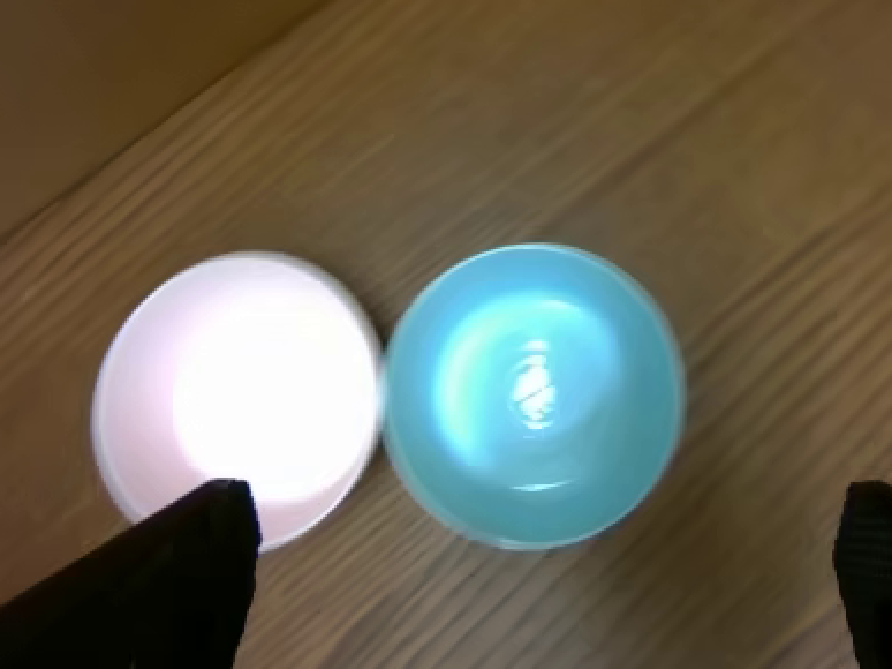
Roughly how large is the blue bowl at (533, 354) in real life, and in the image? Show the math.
Real span ≈ 12.7 cm
Edge pixels: (534, 245), (534, 547)
Apparent span = 547 - 245 = 302 px
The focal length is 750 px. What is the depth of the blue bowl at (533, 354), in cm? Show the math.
Depth = focal length * real span / apparent span = 750 * 12.7 / 302 = 31.5 cm
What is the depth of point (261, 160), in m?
0.376
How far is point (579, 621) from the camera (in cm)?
32.4
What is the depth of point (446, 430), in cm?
33.4
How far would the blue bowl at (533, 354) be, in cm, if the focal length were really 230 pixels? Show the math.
Depth = focal length * real span / apparent span = 230 * 12.7 / 302 = 9.7 cm
